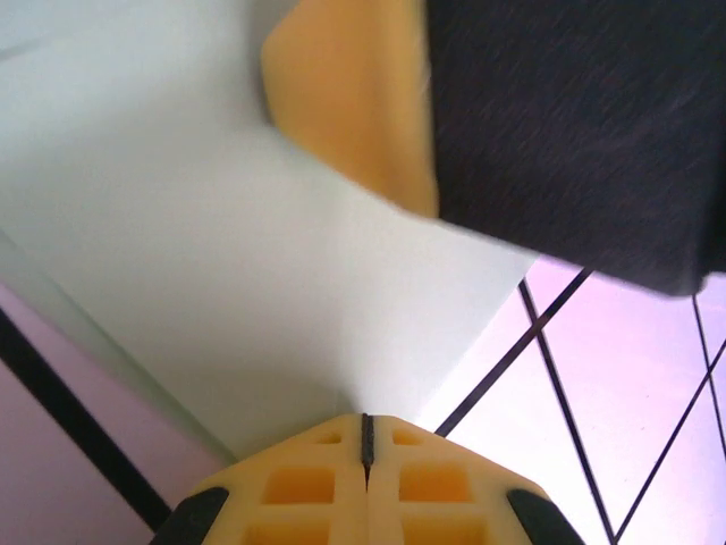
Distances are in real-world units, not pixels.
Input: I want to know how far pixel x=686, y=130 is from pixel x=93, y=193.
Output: Just about 3.0 inches.
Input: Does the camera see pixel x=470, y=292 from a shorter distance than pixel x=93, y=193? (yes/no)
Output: No.
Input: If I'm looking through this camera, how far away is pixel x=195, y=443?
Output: Depth: 3.0 inches.
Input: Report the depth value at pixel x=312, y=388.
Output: Depth: 3.5 inches.
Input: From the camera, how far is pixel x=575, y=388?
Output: The camera is 5.7 inches from pixel x=575, y=388.
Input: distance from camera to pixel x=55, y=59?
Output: Depth: 2.5 inches.
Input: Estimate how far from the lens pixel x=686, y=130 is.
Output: Maybe 1.8 inches.
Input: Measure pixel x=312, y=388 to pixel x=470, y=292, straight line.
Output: 1.9 inches or so.
